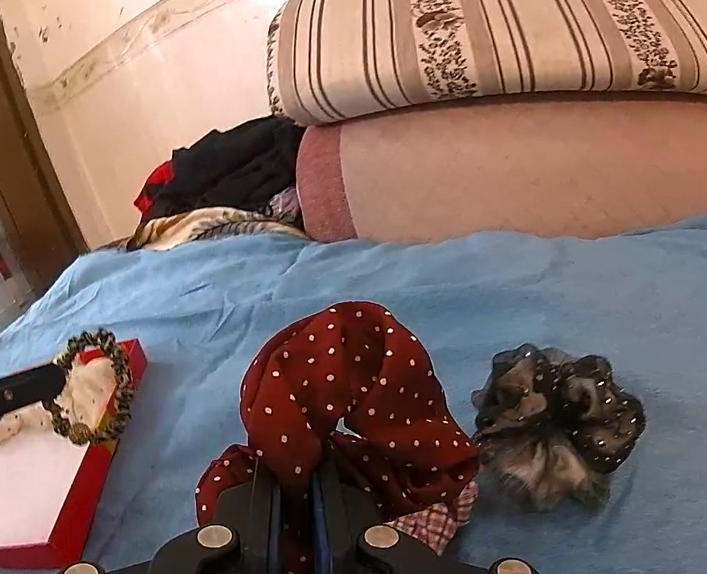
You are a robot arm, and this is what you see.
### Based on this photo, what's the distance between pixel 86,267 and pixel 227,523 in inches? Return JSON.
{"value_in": 31.5}

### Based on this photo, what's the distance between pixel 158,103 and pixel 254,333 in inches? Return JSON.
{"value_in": 33.4}

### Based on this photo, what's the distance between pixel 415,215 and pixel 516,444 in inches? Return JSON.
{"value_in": 16.9}

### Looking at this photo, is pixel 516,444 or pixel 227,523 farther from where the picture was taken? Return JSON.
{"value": "pixel 516,444"}

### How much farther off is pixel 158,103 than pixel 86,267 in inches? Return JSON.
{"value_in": 9.8}

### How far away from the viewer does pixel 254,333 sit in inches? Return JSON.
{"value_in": 16.7}

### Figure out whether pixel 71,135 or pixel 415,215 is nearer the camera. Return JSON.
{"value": "pixel 415,215"}

